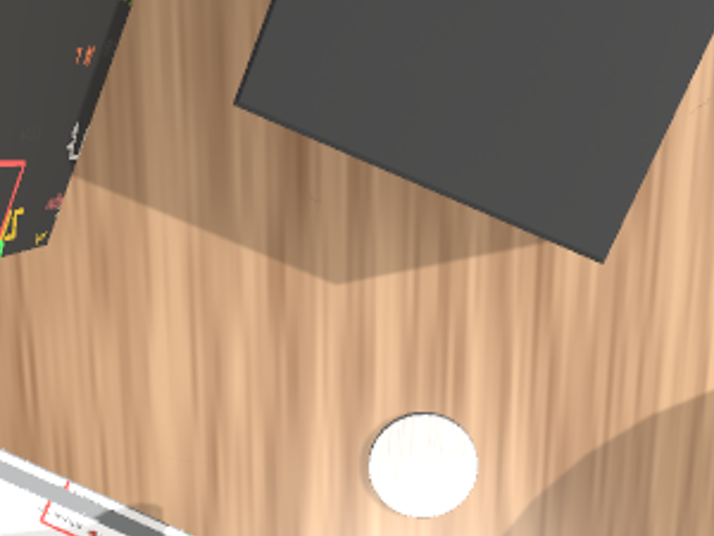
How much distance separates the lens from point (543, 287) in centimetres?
18.4

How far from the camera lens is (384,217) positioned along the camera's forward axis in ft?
0.60

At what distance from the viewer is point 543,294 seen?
0.18m

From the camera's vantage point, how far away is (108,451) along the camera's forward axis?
0.628ft

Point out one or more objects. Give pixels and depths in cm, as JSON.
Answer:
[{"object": "block", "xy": [481, 27], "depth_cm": 13.7}, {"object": "coin", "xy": [422, 465], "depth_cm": 18.8}]

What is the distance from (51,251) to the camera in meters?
0.19

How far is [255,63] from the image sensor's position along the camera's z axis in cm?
13.9
